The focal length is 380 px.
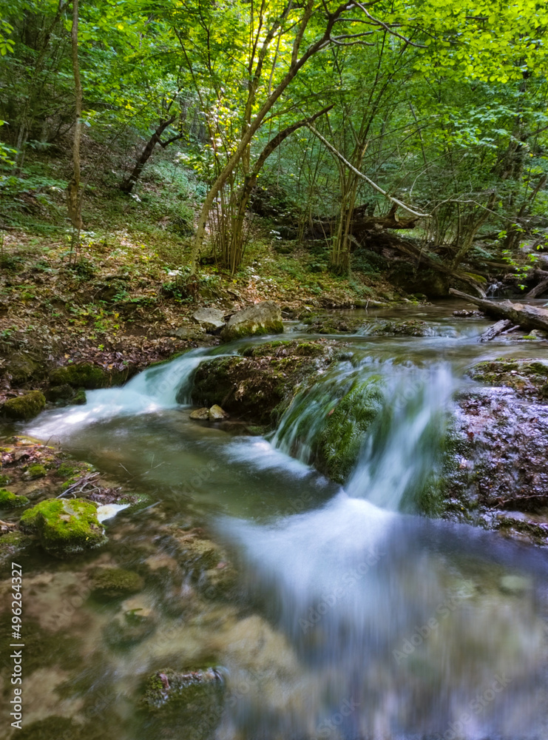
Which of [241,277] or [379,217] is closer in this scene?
[241,277]

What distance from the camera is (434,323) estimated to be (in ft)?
27.6

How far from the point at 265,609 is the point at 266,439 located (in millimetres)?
2671

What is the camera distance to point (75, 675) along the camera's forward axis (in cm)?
198

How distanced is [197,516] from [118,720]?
1.68 meters

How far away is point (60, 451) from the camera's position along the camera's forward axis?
4.43 meters

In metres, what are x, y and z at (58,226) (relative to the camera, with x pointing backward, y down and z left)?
(-8.70, -3.29, 4.95)

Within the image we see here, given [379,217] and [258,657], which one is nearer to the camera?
[258,657]

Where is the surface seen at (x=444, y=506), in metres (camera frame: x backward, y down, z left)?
(-3.36, 1.21, -1.50)

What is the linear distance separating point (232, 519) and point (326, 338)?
14.0 ft

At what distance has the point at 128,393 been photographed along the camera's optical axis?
21.4 feet

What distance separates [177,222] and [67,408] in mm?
8111

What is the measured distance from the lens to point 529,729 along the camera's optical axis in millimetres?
1806

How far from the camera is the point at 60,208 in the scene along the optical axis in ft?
30.6

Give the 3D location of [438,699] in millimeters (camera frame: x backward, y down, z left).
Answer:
(-1975, 1712, -853)

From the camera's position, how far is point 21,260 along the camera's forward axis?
23.4 feet

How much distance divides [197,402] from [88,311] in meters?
2.80

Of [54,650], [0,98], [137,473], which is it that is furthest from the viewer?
[0,98]

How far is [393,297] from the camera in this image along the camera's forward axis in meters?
12.5

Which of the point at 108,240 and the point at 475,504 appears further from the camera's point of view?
the point at 108,240

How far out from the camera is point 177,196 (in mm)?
13742

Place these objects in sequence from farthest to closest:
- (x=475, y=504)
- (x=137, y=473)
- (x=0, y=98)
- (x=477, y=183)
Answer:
1. (x=477, y=183)
2. (x=0, y=98)
3. (x=137, y=473)
4. (x=475, y=504)

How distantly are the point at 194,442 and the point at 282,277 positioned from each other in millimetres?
7529
